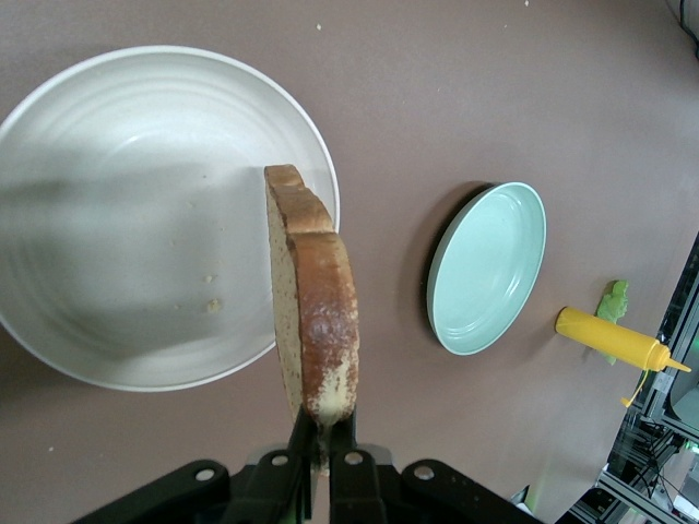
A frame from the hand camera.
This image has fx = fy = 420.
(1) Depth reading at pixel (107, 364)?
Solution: 0.24 m
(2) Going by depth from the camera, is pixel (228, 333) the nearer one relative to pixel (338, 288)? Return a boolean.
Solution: false
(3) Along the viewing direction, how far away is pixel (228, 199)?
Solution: 0.26 m
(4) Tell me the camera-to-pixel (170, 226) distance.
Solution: 0.24 m
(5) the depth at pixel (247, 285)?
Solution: 0.28 m
